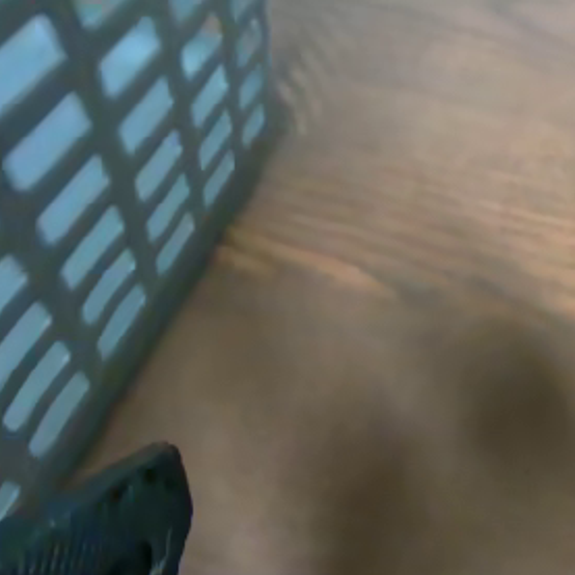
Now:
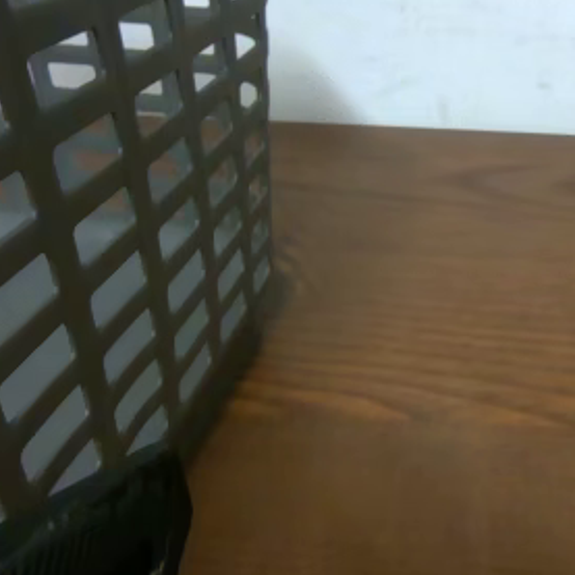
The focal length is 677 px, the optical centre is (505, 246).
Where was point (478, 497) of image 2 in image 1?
[453, 392]
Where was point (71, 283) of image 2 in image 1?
[12, 210]
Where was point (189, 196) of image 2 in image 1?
[161, 70]
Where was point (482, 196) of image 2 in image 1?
[512, 30]
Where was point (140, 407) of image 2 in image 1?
[110, 295]
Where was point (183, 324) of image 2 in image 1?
[158, 206]
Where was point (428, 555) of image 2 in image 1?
[396, 445]
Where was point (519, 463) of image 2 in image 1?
[499, 362]
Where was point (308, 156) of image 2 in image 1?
out of view
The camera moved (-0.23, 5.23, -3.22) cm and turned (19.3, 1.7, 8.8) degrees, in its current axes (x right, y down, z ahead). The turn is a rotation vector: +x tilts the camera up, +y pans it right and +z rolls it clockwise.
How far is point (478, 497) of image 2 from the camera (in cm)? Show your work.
Same point in image 1: (453, 392)
Lens distortion: small
Without the rotation = (453, 392) rotated by (-19.3, -1.7, -8.8) degrees = (469, 670)
Disparity in y = 670 - 497 = 173 px
Pixels from centre = 670 - 246 = 424 px
Depth = (focal length * move down - pixels from centre * move ahead) / disparity = (677 * 5.23 - 424 * (-3.22)) / 173 = (3540.71 - (-1365.28)) / 173 = 4905.99 / 173 = 28.4 cm
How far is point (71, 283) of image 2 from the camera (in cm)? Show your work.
Same point in image 1: (12, 210)
Lens distortion: too large to triangulate
Depth ~ 18.0 cm
